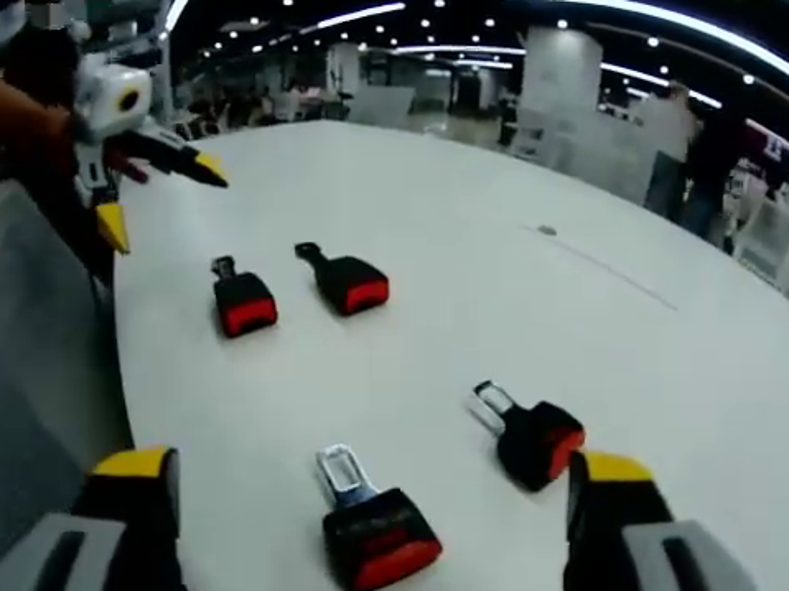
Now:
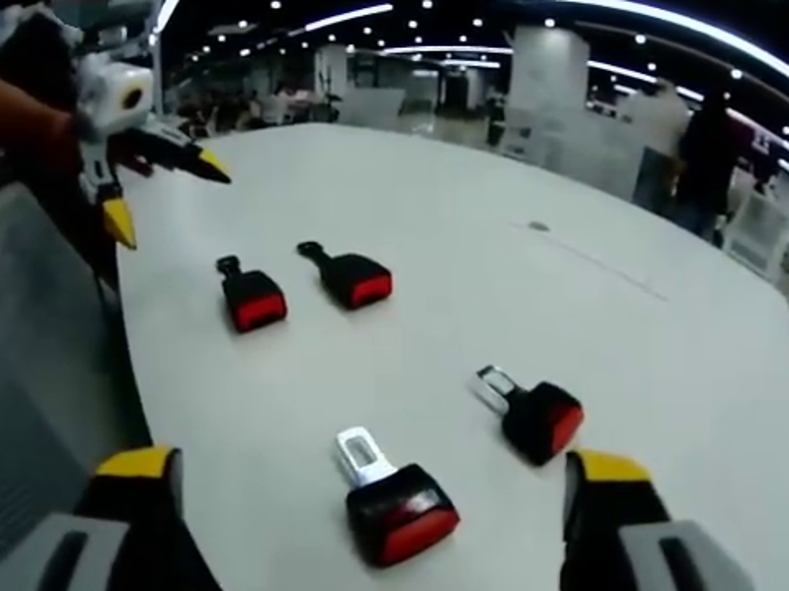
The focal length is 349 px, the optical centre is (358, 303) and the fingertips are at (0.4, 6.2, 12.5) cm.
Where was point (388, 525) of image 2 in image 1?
[365, 552]
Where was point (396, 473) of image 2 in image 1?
[377, 497]
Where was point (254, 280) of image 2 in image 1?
[246, 283]
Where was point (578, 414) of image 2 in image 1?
[579, 437]
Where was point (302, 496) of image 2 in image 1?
[283, 513]
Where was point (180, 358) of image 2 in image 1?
[168, 362]
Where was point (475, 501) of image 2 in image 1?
[462, 529]
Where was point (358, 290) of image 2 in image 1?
[352, 295]
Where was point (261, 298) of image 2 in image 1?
[251, 302]
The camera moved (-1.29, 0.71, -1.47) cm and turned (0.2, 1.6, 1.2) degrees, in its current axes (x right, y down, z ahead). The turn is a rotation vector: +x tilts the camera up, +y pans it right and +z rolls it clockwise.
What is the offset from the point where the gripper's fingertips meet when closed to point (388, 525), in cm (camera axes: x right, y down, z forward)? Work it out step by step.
Same point in image 1: (365, 552)
Lens distortion: too large to triangulate
Depth by eye ≈ 14.2 cm
Right of the camera ≈ 1.4 cm
Down from the camera ≈ 10.6 cm
From the fingertips = (right, down, depth) − fingertips = (1.4, 10.6, 14.2) − (0.4, 6.2, 12.5) = (1.0, 4.4, 1.7) cm
Between the fingers? no
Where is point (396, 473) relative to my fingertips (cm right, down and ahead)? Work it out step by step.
Same point in image 1: (377, 497)
Lens distortion: significant, but it mostly cancels in the depth
Corrected for the turn = (377, 497) rotated by (-0.2, -1.6, -1.2) degrees = (371, 498)
Parallax in x = 371 − 396 = -25 px
Pixels from centre = 371 − 358 = 13 px
Depth = (focal length × move right − pixels from centre × move ahead) / parallax = (349 × (-1.29) − 13 × (-1.47)) / (-25) = (-450.21 − (-19.11)) / (-25) = -431.1 / (-25) = 17.2 cm
Right of the camera ≈ 2.0 cm
Down from the camera ≈ 9.2 cm
From the fingertips = (right, down, depth) − fingertips = (2.0, 9.2, 17.2) − (0.4, 6.2, 12.5) = (1.6, 3.0, 4.7) cm
Between the fingers? no
